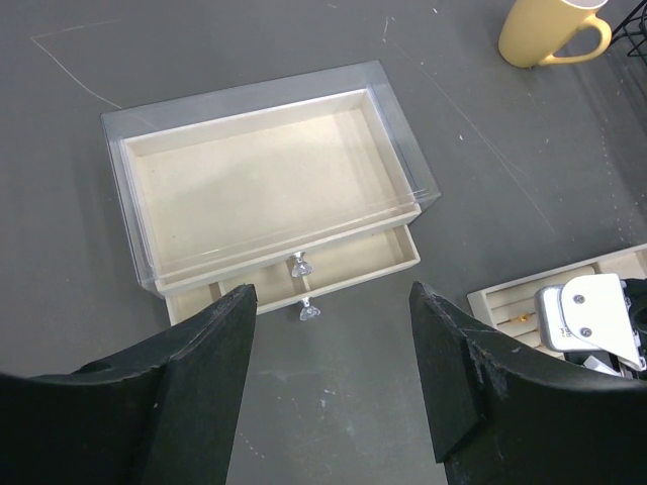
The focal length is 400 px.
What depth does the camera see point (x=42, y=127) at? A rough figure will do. 39 cm
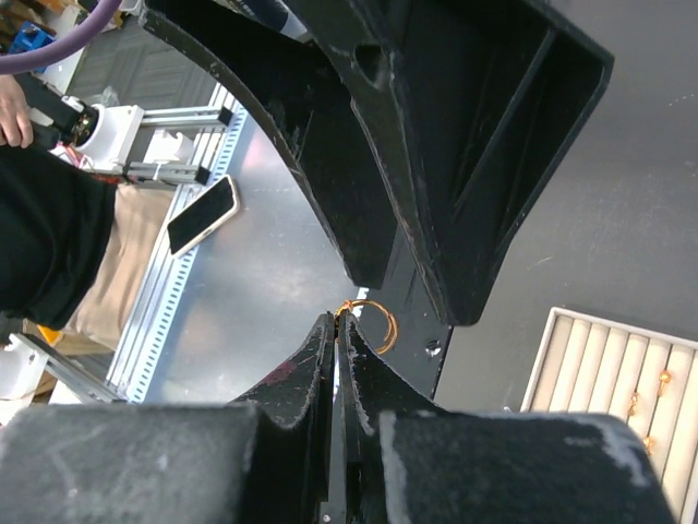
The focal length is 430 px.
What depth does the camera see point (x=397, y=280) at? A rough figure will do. 52 cm
